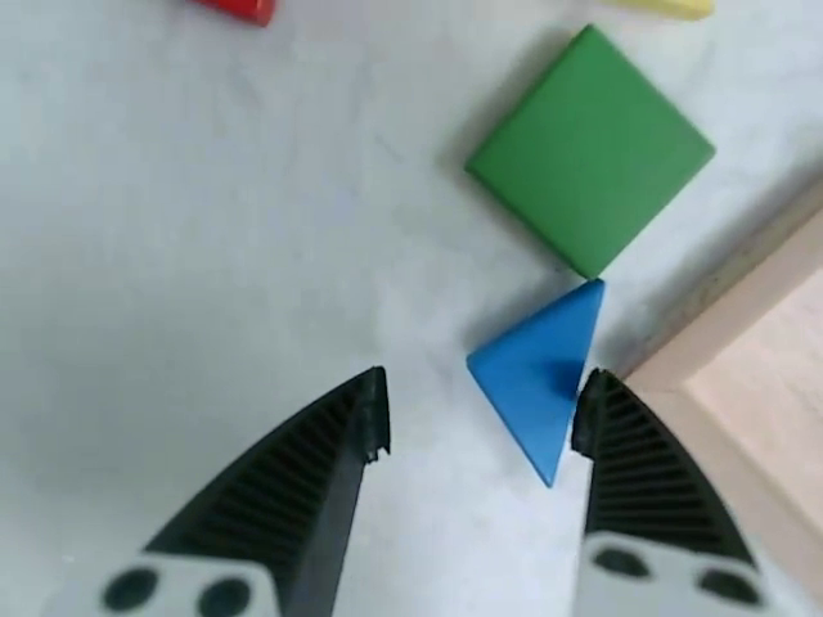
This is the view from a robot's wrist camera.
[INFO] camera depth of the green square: 11.8 cm.
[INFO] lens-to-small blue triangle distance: 13.0 cm.
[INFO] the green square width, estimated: 3.6 cm.
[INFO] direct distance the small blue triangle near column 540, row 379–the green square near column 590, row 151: 5.0 cm.
